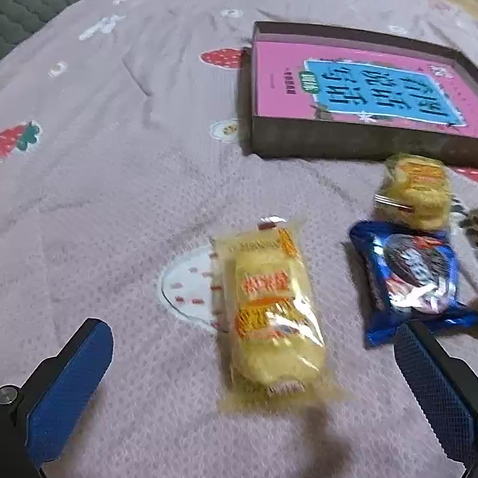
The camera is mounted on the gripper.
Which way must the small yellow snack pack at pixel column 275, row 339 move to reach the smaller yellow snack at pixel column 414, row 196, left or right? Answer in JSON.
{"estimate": "right"}

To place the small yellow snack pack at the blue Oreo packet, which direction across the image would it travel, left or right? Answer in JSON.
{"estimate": "right"}

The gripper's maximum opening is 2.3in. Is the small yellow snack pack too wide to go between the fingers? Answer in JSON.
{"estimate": false}

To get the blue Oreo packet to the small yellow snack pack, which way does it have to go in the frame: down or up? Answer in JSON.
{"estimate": "down"}

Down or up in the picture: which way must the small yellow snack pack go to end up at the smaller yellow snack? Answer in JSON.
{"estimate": "up"}

